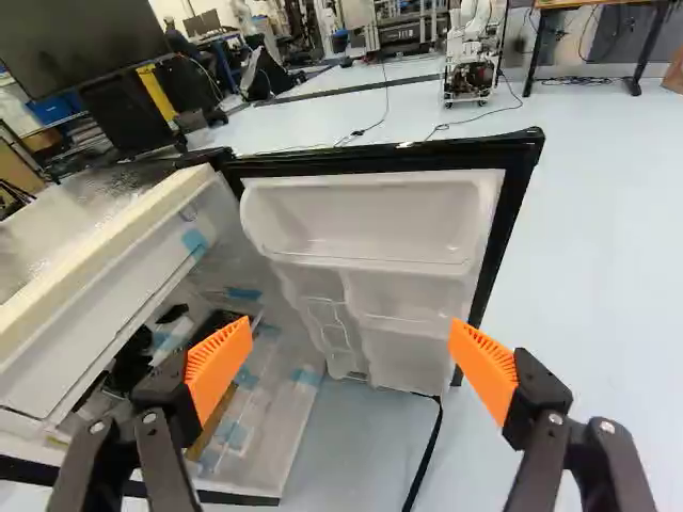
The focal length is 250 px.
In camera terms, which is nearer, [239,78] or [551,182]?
[551,182]

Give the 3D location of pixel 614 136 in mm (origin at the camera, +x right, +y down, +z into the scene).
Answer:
(1880, -952, 1763)

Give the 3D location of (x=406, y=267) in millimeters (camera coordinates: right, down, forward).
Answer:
(88, -1, 418)

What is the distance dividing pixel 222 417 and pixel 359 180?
0.652 m

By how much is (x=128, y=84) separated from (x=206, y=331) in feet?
12.338

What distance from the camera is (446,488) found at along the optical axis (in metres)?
0.680

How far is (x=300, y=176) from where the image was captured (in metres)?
0.395

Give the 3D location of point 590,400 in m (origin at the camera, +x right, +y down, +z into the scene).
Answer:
(0.734, 0.409, 0.767)

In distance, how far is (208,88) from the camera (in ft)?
12.088

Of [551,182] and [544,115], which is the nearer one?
[551,182]

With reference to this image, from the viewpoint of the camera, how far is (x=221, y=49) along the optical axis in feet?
15.971

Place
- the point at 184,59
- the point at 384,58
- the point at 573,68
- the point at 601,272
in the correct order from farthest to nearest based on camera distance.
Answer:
the point at 384,58
the point at 184,59
the point at 573,68
the point at 601,272

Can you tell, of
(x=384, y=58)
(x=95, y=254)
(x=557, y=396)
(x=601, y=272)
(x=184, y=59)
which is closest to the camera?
(x=557, y=396)

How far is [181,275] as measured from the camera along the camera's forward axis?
0.472 meters

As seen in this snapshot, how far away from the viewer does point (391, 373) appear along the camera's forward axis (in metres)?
0.750

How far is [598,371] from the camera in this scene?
2.679 ft

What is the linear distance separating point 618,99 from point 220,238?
135.50 inches

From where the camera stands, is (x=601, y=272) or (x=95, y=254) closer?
(x=95, y=254)

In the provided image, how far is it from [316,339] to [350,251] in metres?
0.338

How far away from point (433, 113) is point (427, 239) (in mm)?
2820

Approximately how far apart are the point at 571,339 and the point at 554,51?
3.264 meters

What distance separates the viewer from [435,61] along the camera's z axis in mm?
4172

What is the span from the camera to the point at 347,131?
8.921 ft
